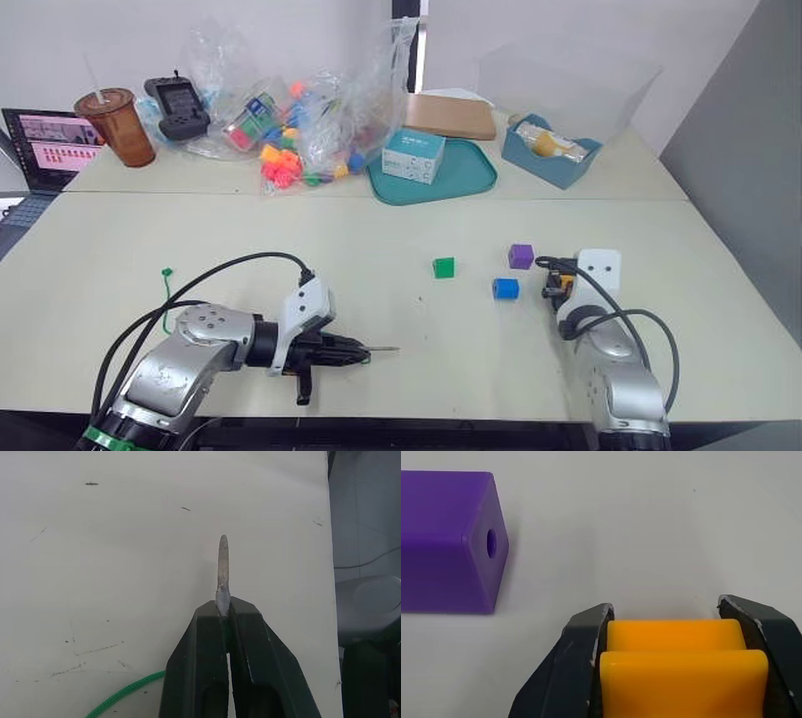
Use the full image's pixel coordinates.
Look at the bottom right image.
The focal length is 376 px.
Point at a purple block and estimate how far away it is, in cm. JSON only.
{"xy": [420, 554], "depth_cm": 9.5}
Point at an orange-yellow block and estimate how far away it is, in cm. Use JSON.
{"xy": [683, 711], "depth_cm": 6.9}
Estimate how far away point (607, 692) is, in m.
0.068
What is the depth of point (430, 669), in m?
0.104
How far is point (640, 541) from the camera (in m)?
0.144
